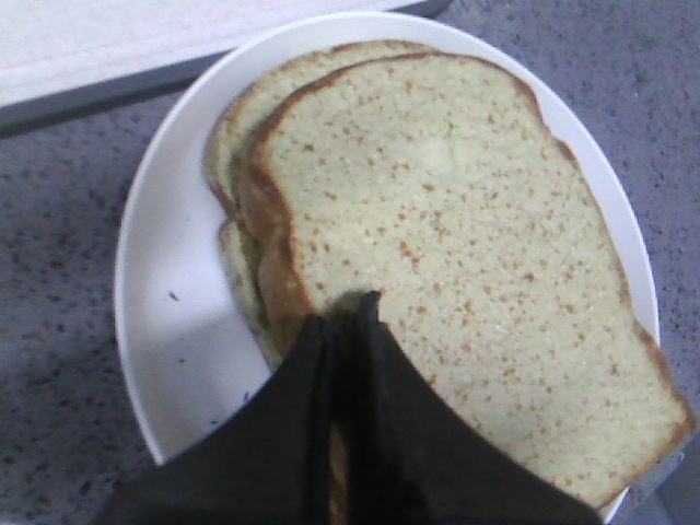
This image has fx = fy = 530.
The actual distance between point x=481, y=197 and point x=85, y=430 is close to 12.0 cm.
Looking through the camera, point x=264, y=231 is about 13.1 cm away.
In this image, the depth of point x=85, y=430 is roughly 13.7 cm.
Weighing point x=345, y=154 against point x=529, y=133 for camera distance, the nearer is point x=345, y=154.
